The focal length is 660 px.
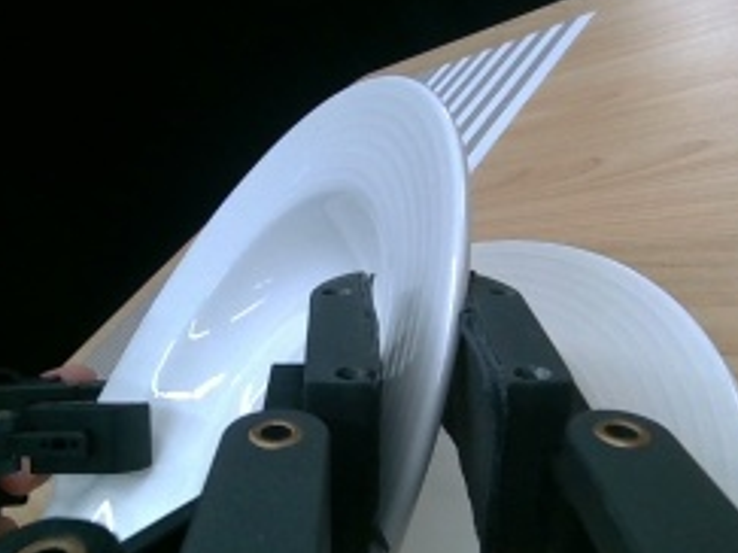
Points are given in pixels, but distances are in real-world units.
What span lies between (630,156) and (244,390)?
0.664ft

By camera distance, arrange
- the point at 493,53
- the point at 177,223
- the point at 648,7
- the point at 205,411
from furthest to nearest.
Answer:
the point at 177,223, the point at 493,53, the point at 648,7, the point at 205,411

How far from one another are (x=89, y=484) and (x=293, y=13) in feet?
4.092

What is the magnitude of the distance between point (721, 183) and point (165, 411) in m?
0.221

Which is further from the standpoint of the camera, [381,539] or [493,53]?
[493,53]

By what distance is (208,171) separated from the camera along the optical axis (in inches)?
50.85

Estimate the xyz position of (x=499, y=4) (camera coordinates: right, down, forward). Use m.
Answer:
(0.278, -0.579, 1.421)

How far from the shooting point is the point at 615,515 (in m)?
0.060

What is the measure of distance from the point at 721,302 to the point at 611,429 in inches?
6.20

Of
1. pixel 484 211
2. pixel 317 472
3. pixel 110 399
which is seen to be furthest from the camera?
pixel 484 211

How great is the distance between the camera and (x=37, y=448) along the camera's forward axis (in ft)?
0.701

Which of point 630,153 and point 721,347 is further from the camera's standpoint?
point 630,153

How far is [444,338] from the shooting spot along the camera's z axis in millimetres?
89

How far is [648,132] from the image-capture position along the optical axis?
30.7 cm

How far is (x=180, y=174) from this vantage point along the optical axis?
4.167ft

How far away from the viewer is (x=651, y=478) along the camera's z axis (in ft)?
0.211

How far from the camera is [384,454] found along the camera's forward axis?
88 mm

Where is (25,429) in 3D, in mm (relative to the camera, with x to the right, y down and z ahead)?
(-115, 51, 216)

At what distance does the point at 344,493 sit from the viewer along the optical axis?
3.14 inches

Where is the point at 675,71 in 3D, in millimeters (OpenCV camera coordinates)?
(155, -104, 338)

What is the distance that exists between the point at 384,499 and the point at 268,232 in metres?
0.151

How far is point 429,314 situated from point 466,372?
11 mm

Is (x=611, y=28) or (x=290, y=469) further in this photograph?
(x=611, y=28)
